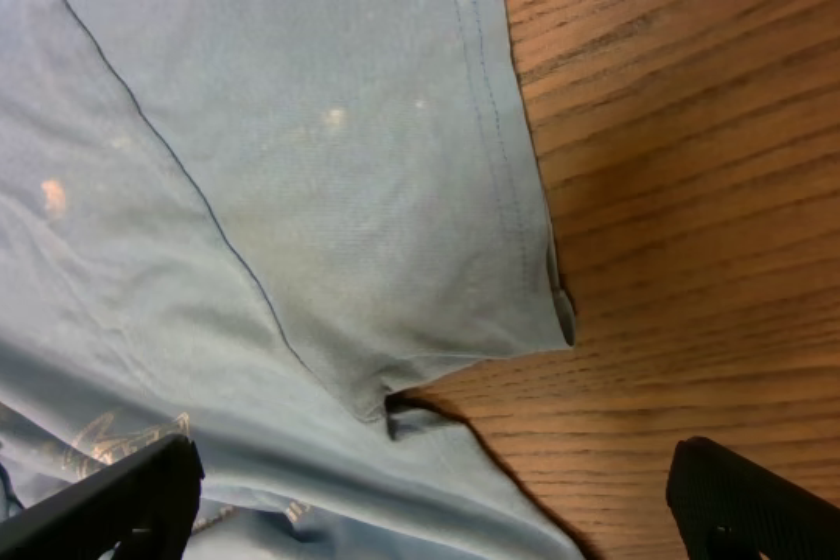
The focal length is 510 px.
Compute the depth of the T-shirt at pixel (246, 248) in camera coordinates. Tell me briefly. About 20.8 cm.
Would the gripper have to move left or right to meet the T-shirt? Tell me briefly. Left, judging by the image.
